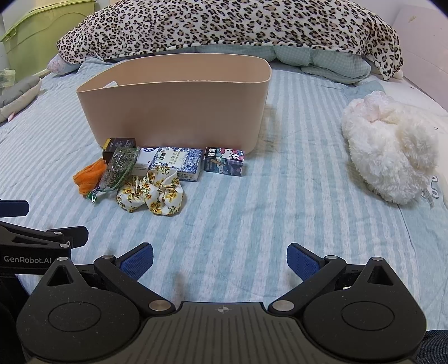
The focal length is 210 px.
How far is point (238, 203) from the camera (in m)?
0.25
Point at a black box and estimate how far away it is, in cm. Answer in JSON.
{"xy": [117, 144], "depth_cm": 25.7}
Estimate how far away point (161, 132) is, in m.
0.27
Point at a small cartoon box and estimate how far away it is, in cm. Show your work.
Pixel: (224, 162)
Opposite edges: (204, 158), (243, 164)
Span in the image = sqrt((243 - 204)**2 + (164 - 158)**2) = 39 px
Actual span ~ 5.1 cm
Distance = focal length * actual span / span in the image = 210 * 5.1 / 39 = 27.5 cm
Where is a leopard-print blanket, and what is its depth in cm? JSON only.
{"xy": [224, 25], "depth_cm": 55.1}
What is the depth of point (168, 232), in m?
0.22
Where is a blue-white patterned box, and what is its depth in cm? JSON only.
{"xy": [179, 162], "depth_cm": 26.0}
